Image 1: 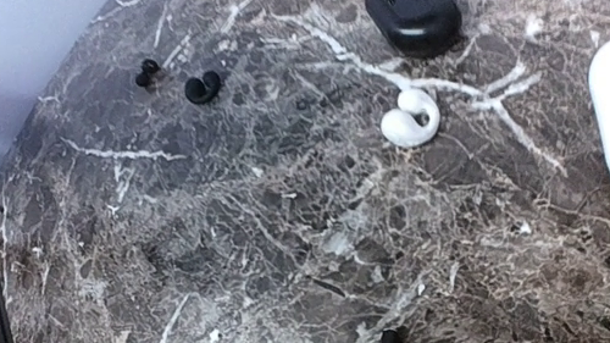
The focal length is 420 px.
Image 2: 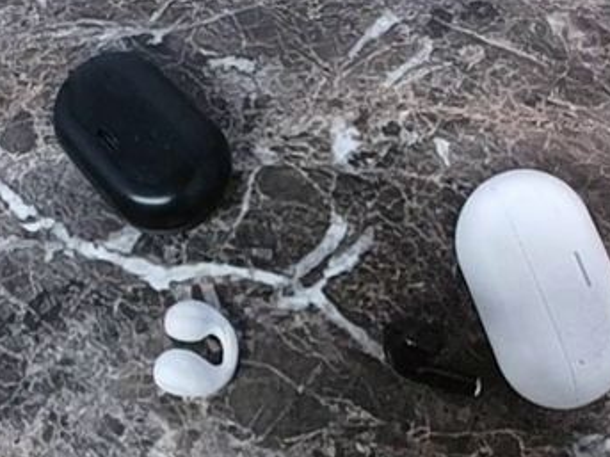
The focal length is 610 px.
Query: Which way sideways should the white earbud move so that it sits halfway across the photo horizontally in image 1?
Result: left
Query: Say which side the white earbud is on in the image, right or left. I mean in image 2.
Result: left
